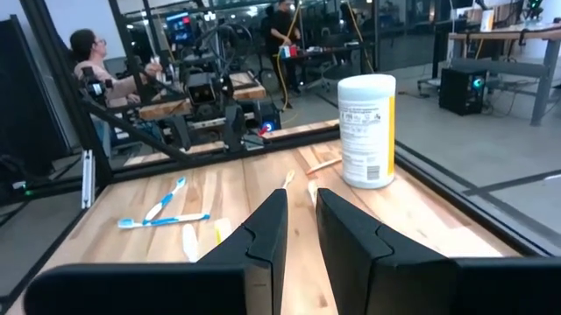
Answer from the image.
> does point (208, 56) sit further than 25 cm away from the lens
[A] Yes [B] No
A
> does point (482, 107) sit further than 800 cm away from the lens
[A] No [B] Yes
A
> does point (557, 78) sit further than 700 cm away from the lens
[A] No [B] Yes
A
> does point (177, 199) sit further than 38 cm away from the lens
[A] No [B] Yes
B
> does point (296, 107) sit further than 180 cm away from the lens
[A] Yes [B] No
A
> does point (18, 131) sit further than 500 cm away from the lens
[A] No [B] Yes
A
